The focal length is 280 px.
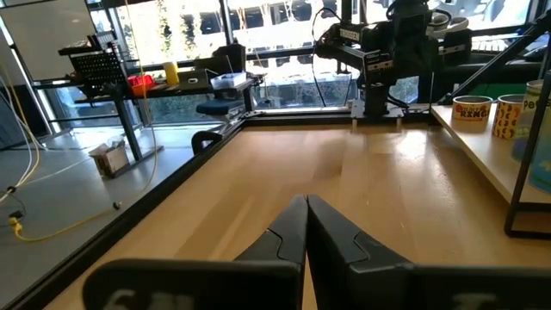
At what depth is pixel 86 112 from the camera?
159.30 inches

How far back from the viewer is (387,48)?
615 mm

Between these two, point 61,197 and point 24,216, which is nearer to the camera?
point 24,216

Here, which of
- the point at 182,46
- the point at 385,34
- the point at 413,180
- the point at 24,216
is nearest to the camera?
the point at 413,180

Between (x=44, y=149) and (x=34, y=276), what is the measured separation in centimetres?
302.3

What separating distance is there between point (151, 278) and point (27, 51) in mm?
4916

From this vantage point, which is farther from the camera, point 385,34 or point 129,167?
point 129,167

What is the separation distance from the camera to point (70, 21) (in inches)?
132.86

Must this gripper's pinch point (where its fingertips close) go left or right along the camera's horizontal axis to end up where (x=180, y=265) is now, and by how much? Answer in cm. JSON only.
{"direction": "left", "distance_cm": 2.2}

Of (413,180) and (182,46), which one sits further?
(182,46)

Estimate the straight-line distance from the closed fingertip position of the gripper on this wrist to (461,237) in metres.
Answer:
0.300

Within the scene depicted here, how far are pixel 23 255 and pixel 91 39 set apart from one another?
1518 millimetres

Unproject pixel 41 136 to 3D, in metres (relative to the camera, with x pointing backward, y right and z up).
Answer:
(-4.113, -3.527, 0.320)

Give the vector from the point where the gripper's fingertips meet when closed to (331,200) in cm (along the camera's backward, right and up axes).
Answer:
(-31.1, 7.1, -4.5)

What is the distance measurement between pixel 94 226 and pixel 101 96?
3.329 ft

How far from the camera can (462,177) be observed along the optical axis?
433 mm

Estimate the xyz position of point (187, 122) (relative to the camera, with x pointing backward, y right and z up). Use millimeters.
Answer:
(-3714, -1212, 469)

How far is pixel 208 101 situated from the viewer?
3.163 metres

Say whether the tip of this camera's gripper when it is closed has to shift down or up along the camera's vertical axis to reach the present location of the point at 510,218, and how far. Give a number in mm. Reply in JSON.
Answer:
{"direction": "down", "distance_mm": 48}

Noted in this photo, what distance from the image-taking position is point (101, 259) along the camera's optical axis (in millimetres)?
355

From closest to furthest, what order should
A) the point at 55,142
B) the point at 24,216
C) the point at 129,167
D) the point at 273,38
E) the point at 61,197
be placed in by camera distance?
the point at 24,216
the point at 61,197
the point at 129,167
the point at 273,38
the point at 55,142

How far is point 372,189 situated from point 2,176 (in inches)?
162.03

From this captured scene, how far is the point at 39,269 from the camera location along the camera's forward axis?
162.1 centimetres

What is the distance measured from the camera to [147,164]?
2.936 m

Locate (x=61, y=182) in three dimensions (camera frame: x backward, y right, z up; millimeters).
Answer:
(-2722, -2138, -248)

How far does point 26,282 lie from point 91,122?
3.178 m

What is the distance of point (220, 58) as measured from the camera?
234.8cm
